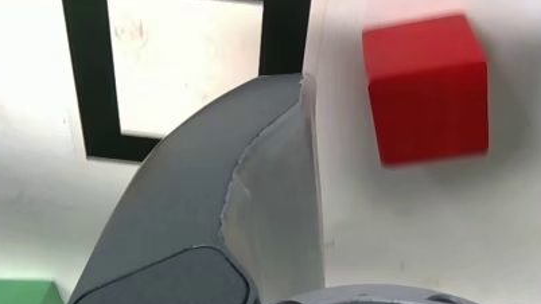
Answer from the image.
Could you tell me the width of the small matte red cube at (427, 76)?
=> 3.8 centimetres
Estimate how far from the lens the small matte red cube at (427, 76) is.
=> 17.1 centimetres
